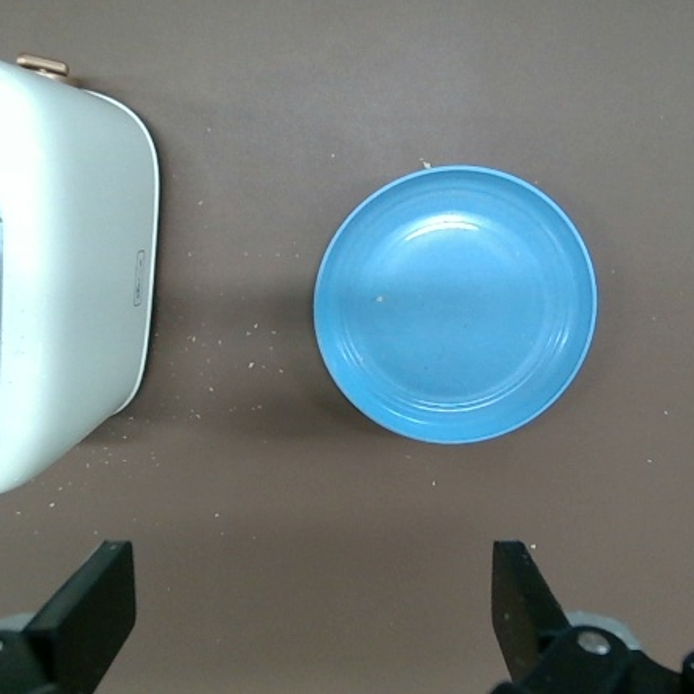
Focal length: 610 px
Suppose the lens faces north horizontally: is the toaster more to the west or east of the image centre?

West

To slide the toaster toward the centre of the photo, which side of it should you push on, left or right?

Left

